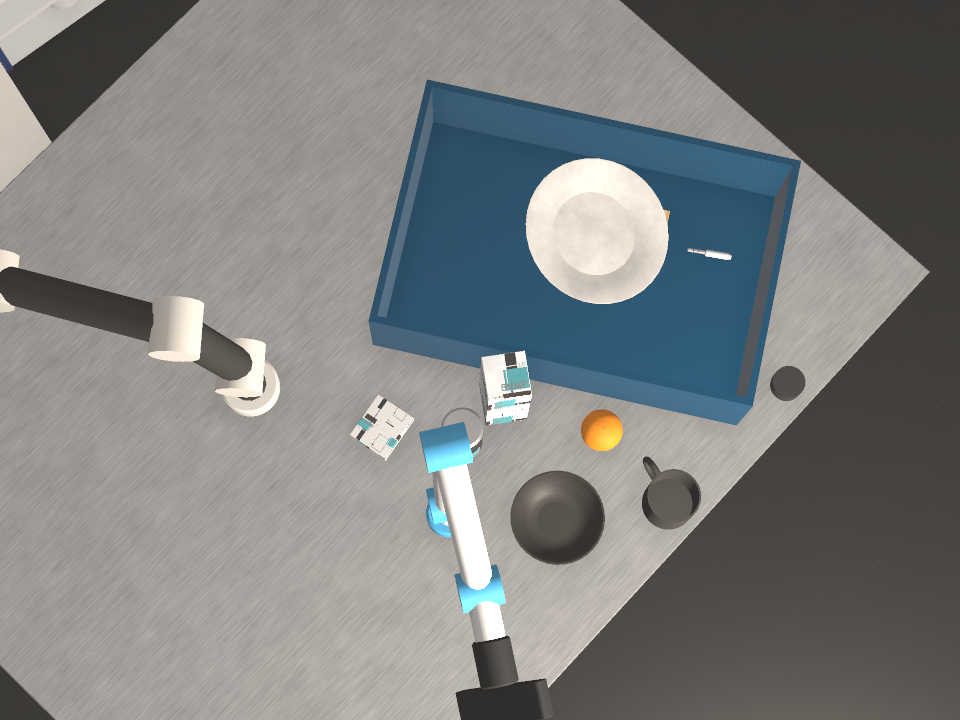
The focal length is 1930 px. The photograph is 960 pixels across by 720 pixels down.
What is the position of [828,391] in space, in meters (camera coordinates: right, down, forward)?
(0.708, 0.064, 3.922)

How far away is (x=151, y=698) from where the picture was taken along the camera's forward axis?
300.0 centimetres

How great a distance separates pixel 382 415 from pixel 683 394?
0.481 meters

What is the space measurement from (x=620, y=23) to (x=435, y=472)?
1.050 metres

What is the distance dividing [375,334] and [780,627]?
123.2 cm

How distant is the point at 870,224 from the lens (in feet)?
10.416

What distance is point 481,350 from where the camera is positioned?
117.27 inches

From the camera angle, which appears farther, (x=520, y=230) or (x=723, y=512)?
(x=723, y=512)

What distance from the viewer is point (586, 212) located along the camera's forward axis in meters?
3.093

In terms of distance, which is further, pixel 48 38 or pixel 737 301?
pixel 48 38

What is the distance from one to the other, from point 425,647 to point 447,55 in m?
0.980

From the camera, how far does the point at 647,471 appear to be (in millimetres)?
3058

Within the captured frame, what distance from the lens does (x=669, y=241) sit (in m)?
3.160

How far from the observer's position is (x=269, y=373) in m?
3.072

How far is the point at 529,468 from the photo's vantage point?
121.37 inches

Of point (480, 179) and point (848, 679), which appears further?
point (848, 679)

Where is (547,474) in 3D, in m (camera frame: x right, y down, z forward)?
(0.106, 0.180, 3.039)
